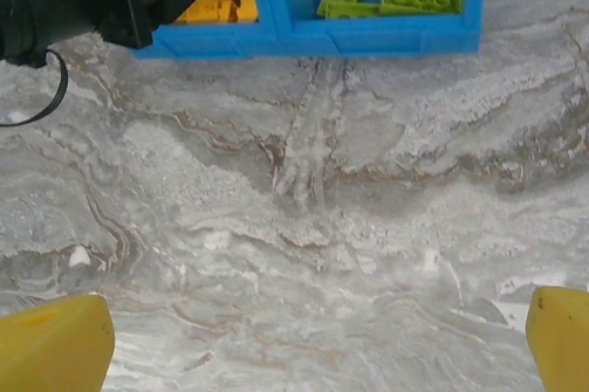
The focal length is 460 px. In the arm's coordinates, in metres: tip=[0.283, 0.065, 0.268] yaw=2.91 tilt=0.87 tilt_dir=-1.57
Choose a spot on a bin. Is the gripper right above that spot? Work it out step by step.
Bin: at (371, 36)
Where the gripper would land: (414, 325)
Offset right in the picture ≈ -0.008 m
Offset up in the picture ≈ 0.205 m
Picture right, in the arm's axes = (cos(yaw), sin(yaw)) = (cos(2.91), sin(2.91)) = (-0.973, 0.230)
Picture up, in the arm's axes = (-sin(yaw), cos(yaw)) = (-0.230, -0.973)
Move = offset right * picture right + offset up * picture up = -0.008 * (-0.973, 0.230) + 0.205 * (-0.230, -0.973) = (-0.039, -0.201) m
Target = tip + move = (0.283, 0.065) + (-0.039, -0.201) = (0.244, -0.136) m
Length of the move = sqrt((-0.039)^2 + (-0.201)^2) = 0.205 m
Lined up (within 0.02 m)? 0.205 >= 0.02, so no
